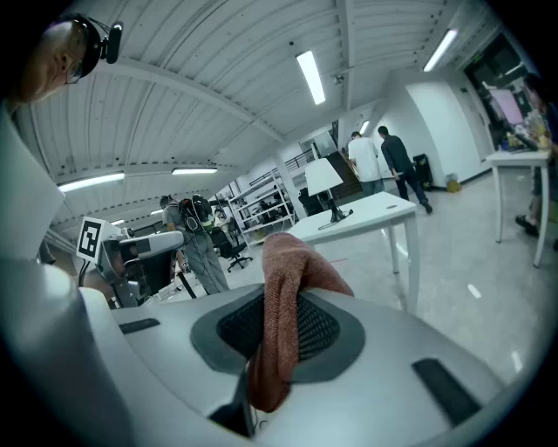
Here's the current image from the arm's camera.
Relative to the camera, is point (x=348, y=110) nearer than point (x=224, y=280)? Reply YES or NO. NO
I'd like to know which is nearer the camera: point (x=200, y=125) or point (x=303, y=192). Point (x=200, y=125)
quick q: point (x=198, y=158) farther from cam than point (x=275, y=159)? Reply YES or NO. NO
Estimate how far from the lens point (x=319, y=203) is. Roughly 3.09 m
